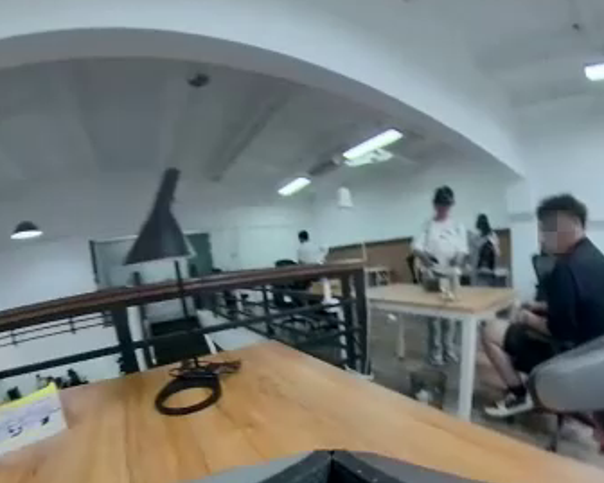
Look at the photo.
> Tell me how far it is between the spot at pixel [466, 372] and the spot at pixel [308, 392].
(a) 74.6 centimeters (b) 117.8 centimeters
b
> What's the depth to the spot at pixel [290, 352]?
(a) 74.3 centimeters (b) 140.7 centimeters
a
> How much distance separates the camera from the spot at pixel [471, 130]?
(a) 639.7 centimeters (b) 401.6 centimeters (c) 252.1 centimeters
c
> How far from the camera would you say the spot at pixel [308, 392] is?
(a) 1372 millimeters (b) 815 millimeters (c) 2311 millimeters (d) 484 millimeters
d
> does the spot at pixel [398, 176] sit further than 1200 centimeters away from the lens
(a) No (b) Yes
a
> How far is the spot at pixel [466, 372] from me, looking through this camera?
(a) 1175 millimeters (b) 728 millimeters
a
